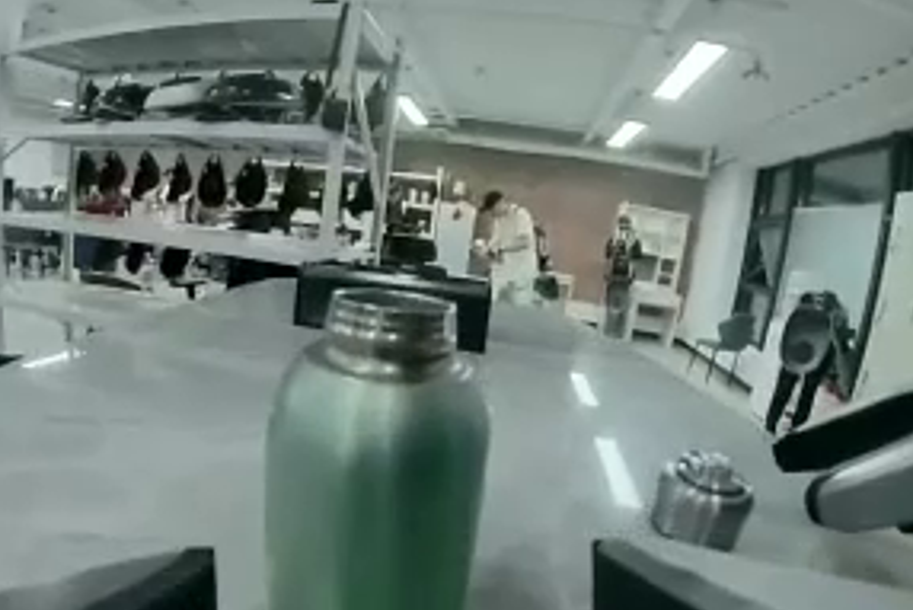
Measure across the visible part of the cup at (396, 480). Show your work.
Actual size ~ 6.9 cm
Edge pixels: (266, 480), (483, 480)
Size in pixels = 483 - 266 = 217 px
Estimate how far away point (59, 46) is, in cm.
178.2
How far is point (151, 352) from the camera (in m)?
0.44
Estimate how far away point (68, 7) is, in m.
3.44
